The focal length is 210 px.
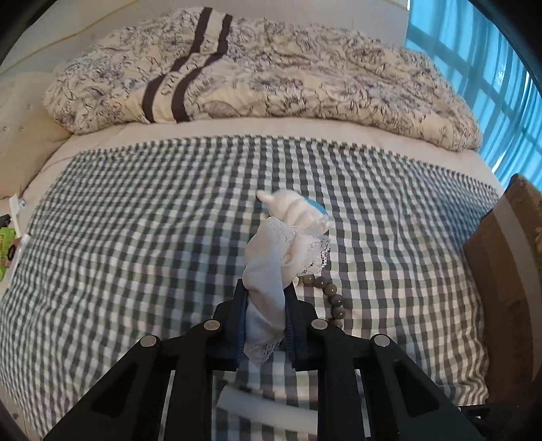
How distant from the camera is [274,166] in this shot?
0.937 ft

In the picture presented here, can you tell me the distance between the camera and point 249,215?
233 mm

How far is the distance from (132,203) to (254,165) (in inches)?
7.18

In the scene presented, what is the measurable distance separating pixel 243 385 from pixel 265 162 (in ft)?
0.893

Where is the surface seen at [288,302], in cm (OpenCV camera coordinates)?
(1.2, 3.3, 9.5)

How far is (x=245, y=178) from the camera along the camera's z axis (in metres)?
0.271

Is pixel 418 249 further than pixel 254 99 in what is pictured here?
No

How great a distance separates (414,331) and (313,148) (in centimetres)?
29.6

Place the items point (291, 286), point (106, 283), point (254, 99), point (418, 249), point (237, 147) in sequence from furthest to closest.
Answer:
point (254, 99)
point (237, 147)
point (418, 249)
point (106, 283)
point (291, 286)

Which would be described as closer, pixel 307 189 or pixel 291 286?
pixel 291 286

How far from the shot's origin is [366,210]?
0.242m

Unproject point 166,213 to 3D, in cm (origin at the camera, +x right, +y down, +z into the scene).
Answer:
(-11.8, -2.4, 23.8)

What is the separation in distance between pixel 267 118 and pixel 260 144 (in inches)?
4.61

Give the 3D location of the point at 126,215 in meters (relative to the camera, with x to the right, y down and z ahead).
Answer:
(-0.183, -0.024, 0.236)

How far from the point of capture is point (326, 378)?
0.170 feet

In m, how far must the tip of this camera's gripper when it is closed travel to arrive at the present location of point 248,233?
0.095

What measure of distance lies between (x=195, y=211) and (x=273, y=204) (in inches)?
3.82

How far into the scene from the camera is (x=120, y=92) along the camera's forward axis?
35.8 centimetres

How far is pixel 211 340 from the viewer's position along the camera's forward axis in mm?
72

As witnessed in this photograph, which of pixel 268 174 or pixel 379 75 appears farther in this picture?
pixel 379 75

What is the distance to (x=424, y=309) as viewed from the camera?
0.164 m

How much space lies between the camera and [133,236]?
216mm

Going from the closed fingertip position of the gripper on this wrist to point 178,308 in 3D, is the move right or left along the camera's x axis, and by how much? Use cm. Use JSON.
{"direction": "left", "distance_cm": 7.7}

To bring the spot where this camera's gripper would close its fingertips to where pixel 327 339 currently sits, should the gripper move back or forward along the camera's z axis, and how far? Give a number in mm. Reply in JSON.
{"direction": "back", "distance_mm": 61}

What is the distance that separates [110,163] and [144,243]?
23.1cm

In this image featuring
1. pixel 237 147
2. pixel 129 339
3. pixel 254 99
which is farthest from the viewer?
pixel 254 99

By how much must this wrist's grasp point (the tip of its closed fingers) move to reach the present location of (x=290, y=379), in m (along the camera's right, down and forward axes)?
(0.022, 0.081, 0.005)
